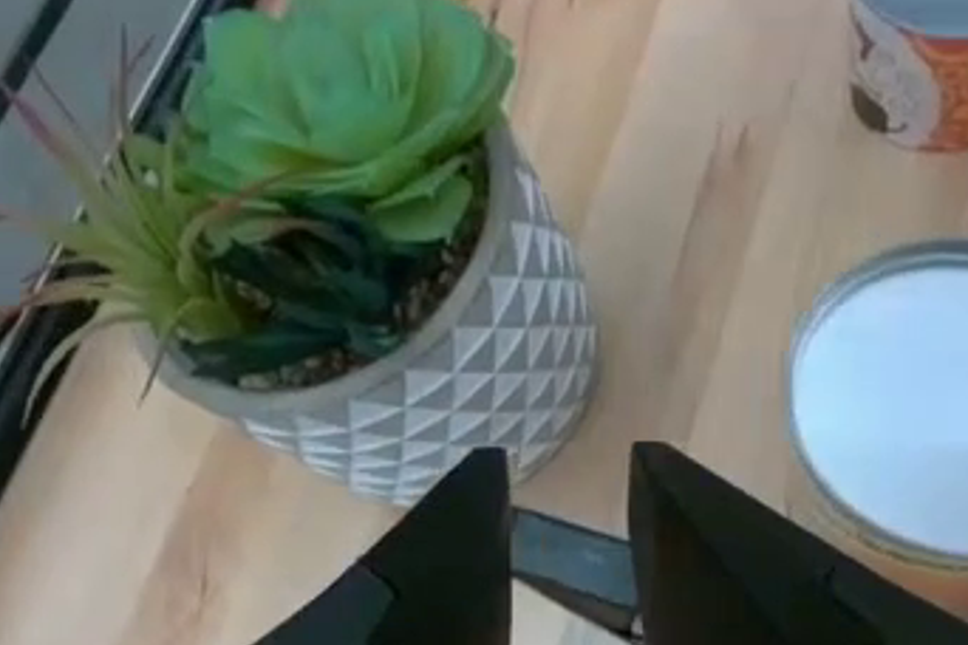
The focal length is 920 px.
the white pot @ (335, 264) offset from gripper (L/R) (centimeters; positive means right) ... -4.7
